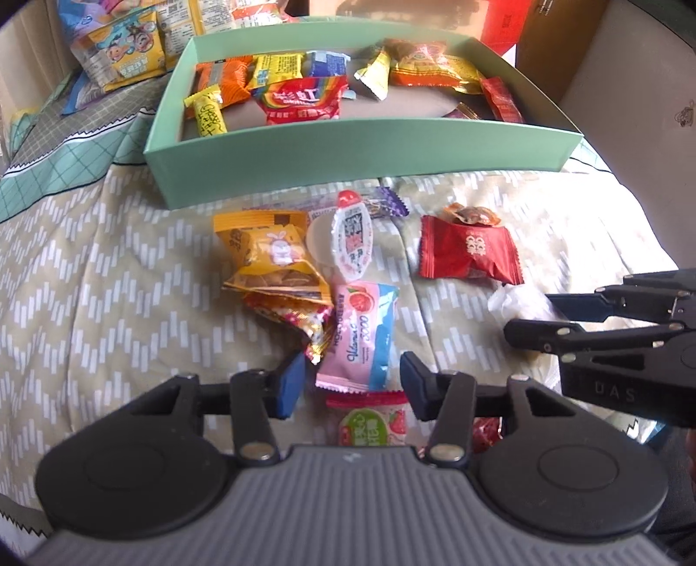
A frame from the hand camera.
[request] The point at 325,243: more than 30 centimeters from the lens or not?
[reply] No
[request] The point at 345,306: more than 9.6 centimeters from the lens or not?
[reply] Yes
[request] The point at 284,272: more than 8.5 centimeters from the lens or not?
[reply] Yes
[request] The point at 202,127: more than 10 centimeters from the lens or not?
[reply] Yes
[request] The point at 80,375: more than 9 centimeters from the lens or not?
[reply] Yes
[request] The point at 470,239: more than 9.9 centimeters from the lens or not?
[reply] Yes
